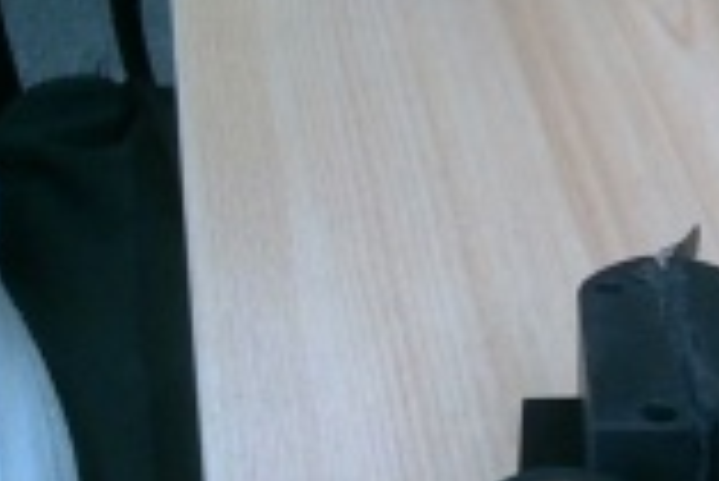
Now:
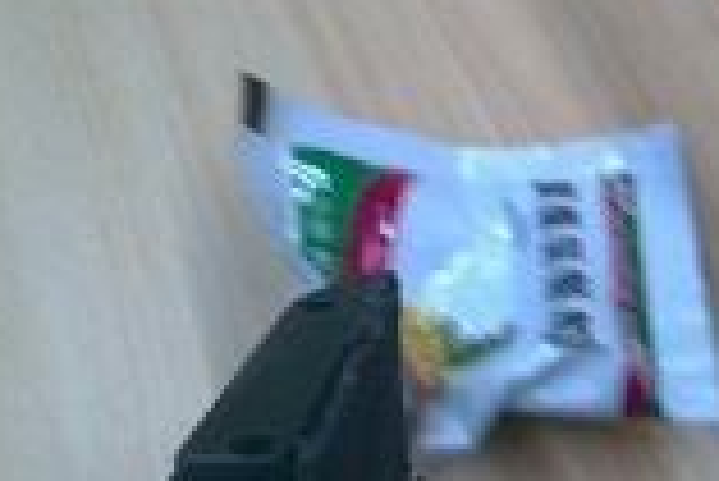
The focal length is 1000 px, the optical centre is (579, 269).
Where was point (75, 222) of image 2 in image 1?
out of view
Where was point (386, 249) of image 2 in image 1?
out of view
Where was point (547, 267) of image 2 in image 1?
out of view
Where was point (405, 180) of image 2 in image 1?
out of view
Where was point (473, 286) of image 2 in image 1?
out of view
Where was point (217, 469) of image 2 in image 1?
on the gripper
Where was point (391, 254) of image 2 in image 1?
out of view
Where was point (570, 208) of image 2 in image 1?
out of view
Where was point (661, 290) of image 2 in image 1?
out of view
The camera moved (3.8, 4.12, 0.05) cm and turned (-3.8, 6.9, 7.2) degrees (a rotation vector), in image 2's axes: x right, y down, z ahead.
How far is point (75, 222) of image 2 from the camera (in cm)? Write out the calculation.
In image 1: out of view, so can't triangulate
Depth by eye ≈ 17.9 cm
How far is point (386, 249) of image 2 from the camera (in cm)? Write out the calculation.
In image 1: out of view, so can't triangulate
Depth by eye ≈ 16.4 cm
